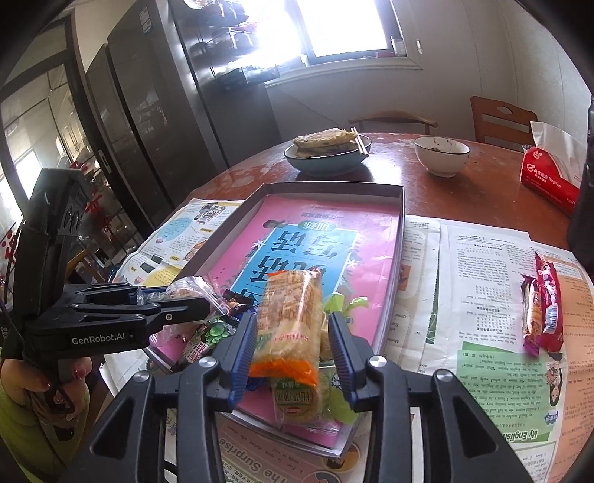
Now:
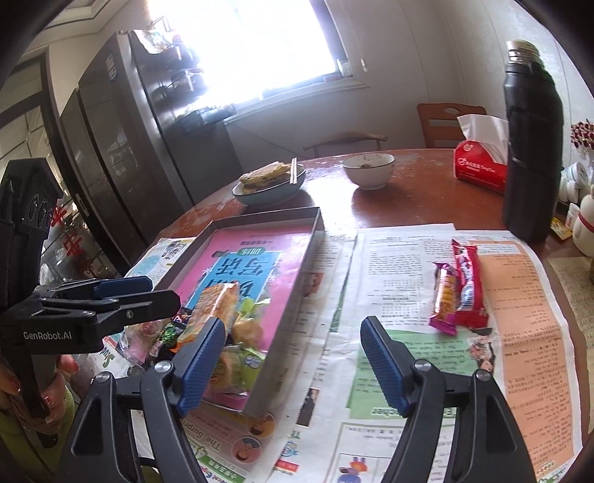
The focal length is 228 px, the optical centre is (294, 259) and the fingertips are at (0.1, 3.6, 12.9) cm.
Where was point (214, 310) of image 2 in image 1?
[301, 313]
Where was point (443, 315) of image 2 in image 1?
[534, 335]
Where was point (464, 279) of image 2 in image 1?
[548, 299]
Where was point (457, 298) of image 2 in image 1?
[542, 318]
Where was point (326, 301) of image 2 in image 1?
[418, 303]
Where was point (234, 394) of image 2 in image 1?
[320, 427]
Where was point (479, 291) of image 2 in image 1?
[560, 314]
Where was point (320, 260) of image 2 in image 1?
[404, 249]
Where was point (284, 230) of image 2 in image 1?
[357, 206]
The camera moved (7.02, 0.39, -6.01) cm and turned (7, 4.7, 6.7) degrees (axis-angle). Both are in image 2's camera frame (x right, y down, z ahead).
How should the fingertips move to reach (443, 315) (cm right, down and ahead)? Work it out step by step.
Match in image 1: (534, 335)
Lens distortion: too large to triangulate
Depth by eye ≈ 17.3 cm
Right of the camera ≈ 13.7 cm
Down from the camera ≈ 5.1 cm
Offset = (right, down, depth) - fingertips = (13.7, 5.1, 17.3) - (0.1, 3.6, 12.9) = (13.6, 1.5, 4.4) cm
Is that point where the fingertips would close? no
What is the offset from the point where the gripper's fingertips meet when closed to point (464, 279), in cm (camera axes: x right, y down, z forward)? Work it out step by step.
Match in image 1: (548, 299)
Lens distortion: too large to triangulate
Depth by eye ≈ 18.9 cm
Right of the camera ≈ 17.8 cm
Down from the camera ≈ 2.1 cm
Offset = (right, down, depth) - fingertips = (17.8, 2.1, 18.9) - (0.1, 3.6, 12.9) = (17.7, -1.5, 6.0) cm
Is that point where the fingertips would close? no
